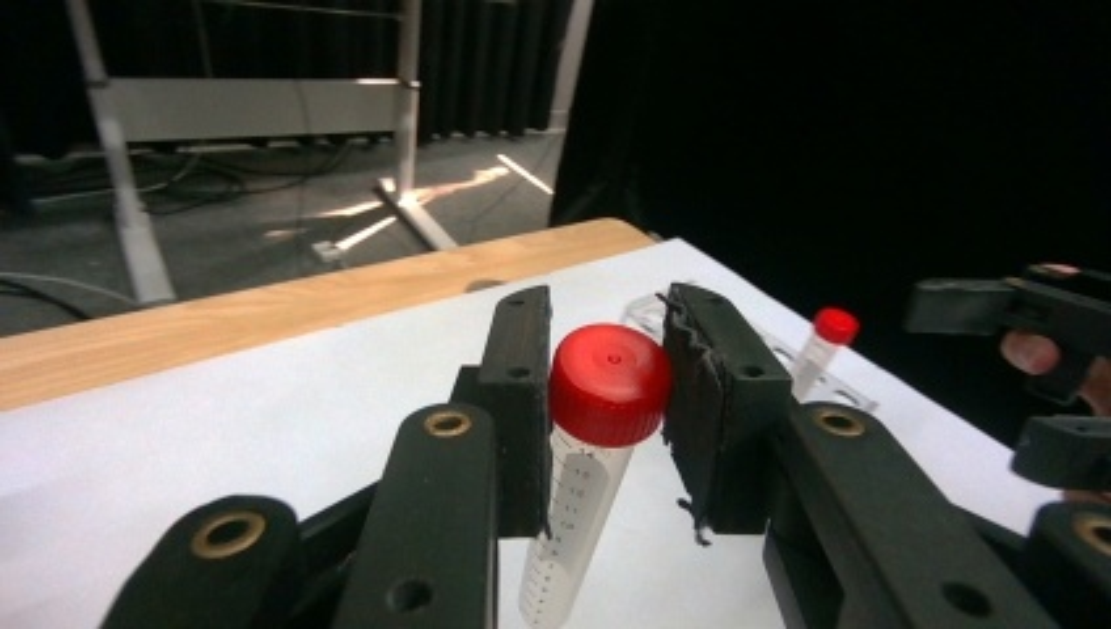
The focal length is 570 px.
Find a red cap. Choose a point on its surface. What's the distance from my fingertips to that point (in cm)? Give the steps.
Where the fingertips would meet: at (603, 353), depth ≈ 11.4 cm
Red cap: at (611, 368), depth ≈ 9.1 cm
Ahead = object depth - fingertip depth = 9.1 - 11.4 = -2.3 cm
Right of the fingertips ≈ -0.1 cm
Down from the fingertips ≈ 0.1 cm
Total distance = √(ahead² + right² + down²) = √((-2.3)² + (-0.1)² + 0.1²) = 2.3 cm
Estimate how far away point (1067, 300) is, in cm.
23.9
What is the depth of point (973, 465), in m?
0.432
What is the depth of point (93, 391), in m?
0.332
